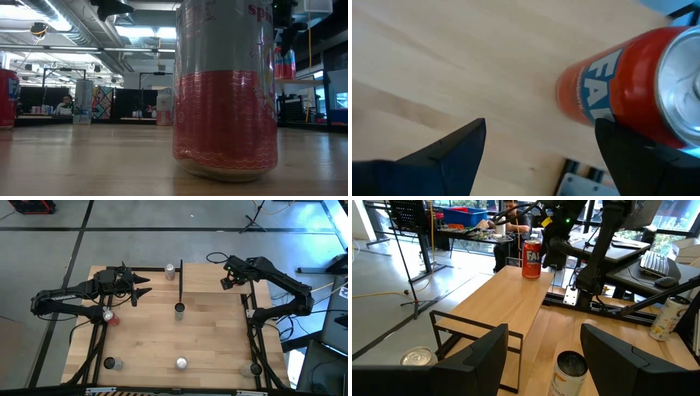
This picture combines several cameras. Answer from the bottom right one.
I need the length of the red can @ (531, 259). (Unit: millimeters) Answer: 128
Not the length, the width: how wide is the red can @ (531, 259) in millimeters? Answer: 57
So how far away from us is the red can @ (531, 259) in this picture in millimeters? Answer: 573
